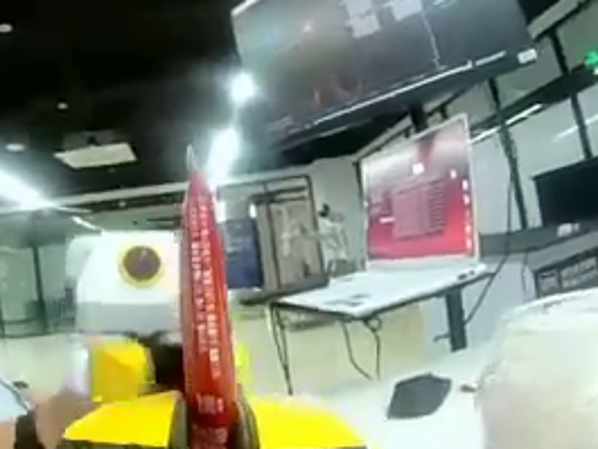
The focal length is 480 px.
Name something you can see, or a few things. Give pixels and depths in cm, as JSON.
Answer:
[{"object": "upright pouch", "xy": [208, 402], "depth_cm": 10.4}]

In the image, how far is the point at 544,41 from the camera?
3687 mm

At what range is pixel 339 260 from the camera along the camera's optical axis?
5.199 meters

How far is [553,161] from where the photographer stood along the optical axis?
12.724 feet

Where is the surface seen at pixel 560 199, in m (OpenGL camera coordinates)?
(2.156, 0.144, -3.477)

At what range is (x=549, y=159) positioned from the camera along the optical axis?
12.903 ft

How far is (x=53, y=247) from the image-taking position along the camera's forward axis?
204.30 inches

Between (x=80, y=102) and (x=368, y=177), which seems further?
(x=80, y=102)

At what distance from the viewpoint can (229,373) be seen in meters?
0.106

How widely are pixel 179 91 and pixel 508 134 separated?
3.238 meters

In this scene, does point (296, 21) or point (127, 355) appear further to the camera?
point (296, 21)

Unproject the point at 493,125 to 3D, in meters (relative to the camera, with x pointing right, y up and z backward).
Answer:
(1.996, 0.942, -4.482)

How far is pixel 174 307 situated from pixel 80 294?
56mm

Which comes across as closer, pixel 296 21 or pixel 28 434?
pixel 28 434

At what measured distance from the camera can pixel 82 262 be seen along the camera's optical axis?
0.873ft

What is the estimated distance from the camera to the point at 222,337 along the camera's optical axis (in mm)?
107

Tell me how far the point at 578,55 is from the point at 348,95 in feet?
11.563

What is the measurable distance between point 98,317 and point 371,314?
44.0 cm
